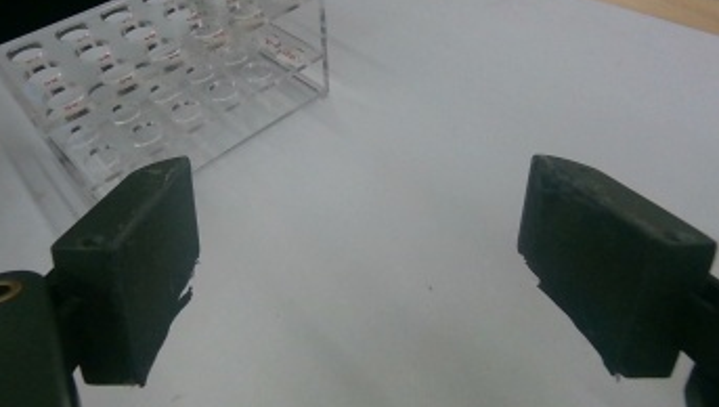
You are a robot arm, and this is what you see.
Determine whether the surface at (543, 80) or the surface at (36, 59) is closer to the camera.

the surface at (36, 59)

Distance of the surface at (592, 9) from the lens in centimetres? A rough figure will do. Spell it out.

thirty-five centimetres

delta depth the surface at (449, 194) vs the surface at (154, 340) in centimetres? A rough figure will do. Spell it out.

sixteen centimetres

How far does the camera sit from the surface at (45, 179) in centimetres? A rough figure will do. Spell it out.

twenty-four centimetres

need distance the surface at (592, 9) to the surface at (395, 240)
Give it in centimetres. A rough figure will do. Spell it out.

twenty-six centimetres

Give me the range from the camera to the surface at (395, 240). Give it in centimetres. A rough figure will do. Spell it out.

twenty-two centimetres

